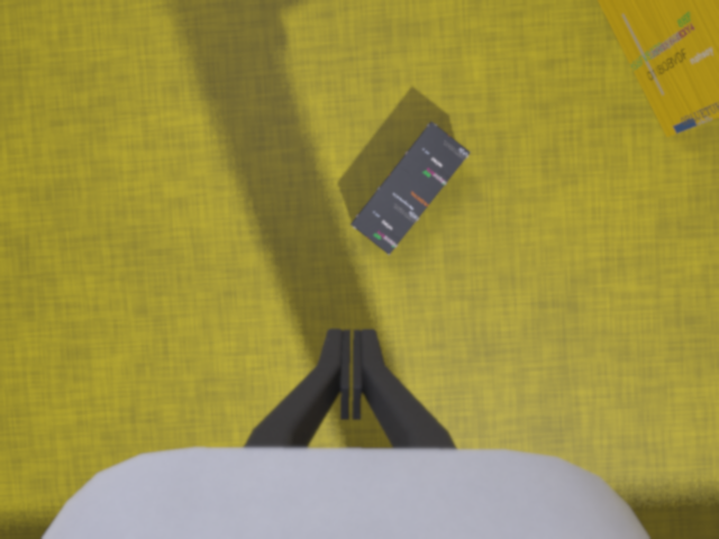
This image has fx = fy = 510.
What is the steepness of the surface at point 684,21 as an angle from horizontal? 90 deg
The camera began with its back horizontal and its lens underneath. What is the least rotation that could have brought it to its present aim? 3 deg
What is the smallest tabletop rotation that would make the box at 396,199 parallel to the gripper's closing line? 52 deg
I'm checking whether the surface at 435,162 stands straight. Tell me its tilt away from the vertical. 90 deg
